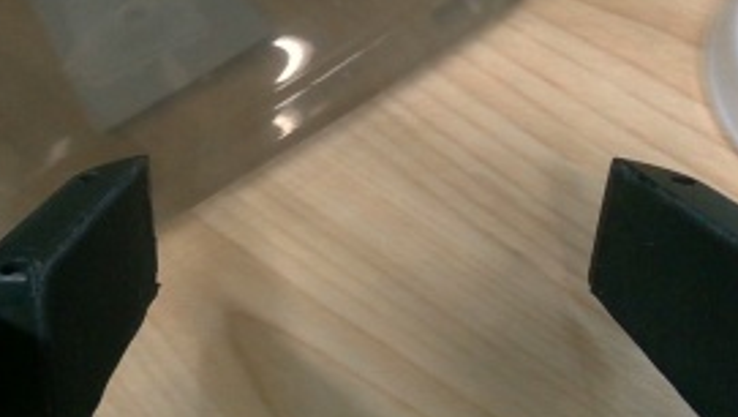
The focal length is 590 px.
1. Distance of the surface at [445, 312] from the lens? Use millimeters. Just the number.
116
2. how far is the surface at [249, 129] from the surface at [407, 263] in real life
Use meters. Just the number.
0.049
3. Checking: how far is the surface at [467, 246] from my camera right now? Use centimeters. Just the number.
12.1
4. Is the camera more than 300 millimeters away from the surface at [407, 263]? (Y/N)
N
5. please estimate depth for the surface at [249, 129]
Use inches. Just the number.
5.4
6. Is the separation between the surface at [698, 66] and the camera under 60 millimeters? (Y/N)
N
